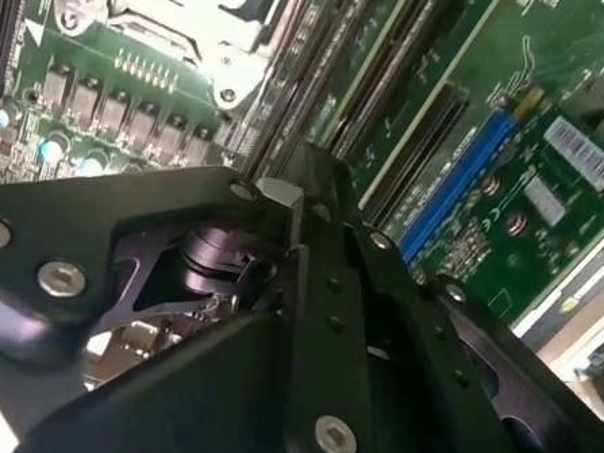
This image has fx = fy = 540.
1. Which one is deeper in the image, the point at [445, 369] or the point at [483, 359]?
point at [483, 359]
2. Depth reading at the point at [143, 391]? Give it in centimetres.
6.8
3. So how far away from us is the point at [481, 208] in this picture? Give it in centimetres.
17.2
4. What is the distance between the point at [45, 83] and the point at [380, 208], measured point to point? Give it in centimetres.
12.6
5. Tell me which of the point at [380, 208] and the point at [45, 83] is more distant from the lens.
point at [380, 208]
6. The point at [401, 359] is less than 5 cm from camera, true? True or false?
False.
